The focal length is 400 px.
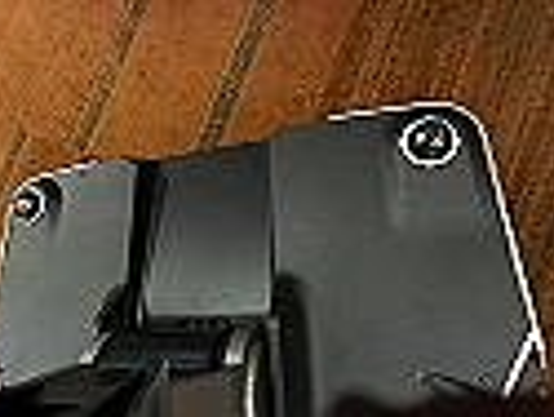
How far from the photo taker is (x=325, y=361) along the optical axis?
38.7 cm

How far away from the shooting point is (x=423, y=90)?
28.54 inches

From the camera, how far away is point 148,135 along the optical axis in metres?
0.832

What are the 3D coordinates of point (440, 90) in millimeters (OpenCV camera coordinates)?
(280, -203, 719)

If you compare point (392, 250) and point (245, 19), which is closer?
point (392, 250)

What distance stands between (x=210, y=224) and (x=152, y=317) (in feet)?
0.444

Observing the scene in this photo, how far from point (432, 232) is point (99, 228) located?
39.7 centimetres

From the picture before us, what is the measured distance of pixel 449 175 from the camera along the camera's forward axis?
416 mm

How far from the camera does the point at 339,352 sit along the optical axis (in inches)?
15.30

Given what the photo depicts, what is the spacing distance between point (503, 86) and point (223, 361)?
0.643 meters

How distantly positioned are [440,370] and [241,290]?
0.210 meters

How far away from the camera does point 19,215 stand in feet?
1.785

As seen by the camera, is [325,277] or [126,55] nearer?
[325,277]

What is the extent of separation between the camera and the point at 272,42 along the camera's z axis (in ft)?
2.665

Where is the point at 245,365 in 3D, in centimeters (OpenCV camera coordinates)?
(-2.6, 13.2, 33.5)

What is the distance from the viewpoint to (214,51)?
838mm

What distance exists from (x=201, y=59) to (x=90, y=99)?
28.3 centimetres

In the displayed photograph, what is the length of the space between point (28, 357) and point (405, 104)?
701 millimetres

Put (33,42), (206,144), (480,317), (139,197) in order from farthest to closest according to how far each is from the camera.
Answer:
1. (33,42)
2. (206,144)
3. (139,197)
4. (480,317)

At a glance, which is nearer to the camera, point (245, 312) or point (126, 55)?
point (245, 312)

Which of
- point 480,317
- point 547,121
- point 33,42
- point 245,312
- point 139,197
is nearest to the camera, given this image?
point 480,317

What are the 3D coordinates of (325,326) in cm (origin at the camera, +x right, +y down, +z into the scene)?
(4.7, 11.5, 39.8)

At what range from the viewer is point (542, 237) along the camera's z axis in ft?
2.105
